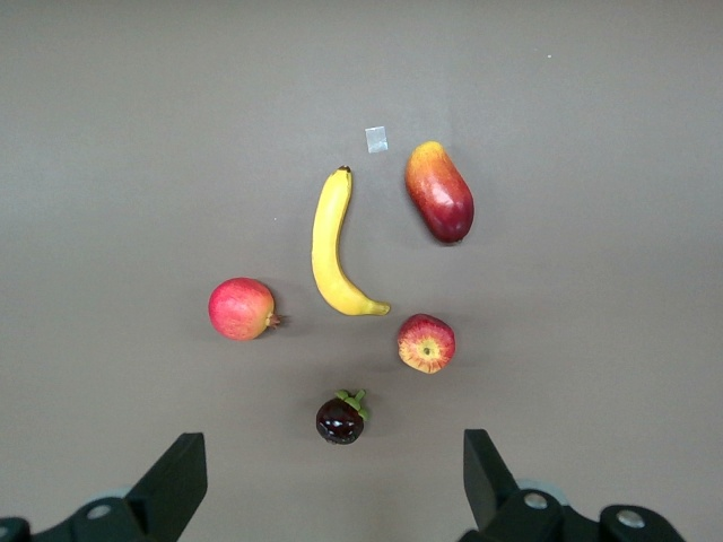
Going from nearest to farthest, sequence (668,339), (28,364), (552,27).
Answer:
(552,27), (668,339), (28,364)

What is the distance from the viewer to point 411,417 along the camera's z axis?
0.588m

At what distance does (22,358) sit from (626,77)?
2.847 ft

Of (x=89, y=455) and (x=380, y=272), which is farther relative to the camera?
(x=89, y=455)

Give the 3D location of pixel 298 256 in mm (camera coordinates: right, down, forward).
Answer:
(-85, -25, 567)

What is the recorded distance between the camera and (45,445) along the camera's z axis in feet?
2.030

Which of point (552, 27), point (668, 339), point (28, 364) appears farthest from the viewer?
point (28, 364)

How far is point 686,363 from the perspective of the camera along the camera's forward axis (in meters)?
0.559

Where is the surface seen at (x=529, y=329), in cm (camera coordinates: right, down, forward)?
(21.2, 6.9, 56.4)

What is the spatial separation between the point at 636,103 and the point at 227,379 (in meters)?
0.625

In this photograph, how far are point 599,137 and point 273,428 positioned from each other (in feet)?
1.847

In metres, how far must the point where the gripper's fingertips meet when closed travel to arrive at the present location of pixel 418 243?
0.414

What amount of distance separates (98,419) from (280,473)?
267 mm

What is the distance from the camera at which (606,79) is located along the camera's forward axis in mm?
520

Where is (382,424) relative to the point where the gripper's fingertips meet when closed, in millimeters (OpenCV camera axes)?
(34, 138, 427)

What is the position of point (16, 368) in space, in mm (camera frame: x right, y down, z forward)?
(-486, 129, 605)

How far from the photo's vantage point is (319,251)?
53.2 centimetres

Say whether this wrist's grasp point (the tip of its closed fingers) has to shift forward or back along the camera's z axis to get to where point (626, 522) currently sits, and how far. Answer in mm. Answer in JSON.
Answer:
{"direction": "back", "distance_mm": 70}

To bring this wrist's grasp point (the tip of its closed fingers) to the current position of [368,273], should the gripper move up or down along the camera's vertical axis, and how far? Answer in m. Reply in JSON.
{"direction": "up", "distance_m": 0.065}

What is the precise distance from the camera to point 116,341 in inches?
23.34

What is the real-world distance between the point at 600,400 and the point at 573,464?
97 millimetres

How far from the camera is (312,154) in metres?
0.548

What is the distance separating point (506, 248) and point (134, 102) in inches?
19.87

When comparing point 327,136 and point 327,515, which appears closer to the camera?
point 327,136

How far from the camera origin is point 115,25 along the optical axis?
0.537m

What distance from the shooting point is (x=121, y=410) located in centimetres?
60.7

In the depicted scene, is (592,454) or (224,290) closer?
(224,290)
